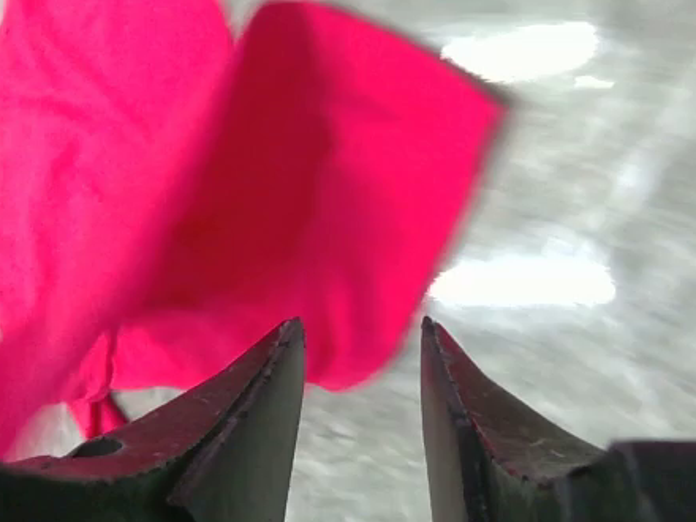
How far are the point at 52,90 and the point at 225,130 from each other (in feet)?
0.645

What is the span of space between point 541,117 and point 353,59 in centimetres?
10.2

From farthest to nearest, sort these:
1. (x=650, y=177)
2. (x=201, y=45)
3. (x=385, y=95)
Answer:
(x=201, y=45)
(x=385, y=95)
(x=650, y=177)

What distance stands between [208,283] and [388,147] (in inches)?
7.73

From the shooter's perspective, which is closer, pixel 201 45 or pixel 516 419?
pixel 516 419

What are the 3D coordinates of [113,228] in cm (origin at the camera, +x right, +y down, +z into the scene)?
(-18.0, -2.5, 48.7)

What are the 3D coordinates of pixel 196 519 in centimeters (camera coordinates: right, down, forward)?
(-1.7, 2.9, 7.0)

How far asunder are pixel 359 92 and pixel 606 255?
0.145 metres

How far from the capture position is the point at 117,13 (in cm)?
42.4

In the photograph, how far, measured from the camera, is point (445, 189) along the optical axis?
0.303m

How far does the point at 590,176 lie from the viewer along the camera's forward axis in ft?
0.863

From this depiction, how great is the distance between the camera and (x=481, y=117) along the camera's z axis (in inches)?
10.90

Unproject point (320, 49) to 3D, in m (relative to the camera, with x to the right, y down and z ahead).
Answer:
(-0.014, -0.111, 0.328)

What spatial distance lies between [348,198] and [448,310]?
0.082 meters

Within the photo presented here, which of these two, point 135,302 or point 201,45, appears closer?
point 201,45

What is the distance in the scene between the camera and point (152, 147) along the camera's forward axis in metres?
0.443

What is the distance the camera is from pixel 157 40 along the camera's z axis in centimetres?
40.8

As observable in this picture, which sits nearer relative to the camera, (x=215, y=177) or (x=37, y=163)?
(x=215, y=177)

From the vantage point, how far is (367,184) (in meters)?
0.329

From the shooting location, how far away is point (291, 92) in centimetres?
34.8

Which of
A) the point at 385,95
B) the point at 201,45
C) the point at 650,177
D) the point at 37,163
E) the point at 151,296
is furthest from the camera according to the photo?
the point at 37,163

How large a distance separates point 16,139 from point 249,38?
0.320m

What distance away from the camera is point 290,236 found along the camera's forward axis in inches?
15.16
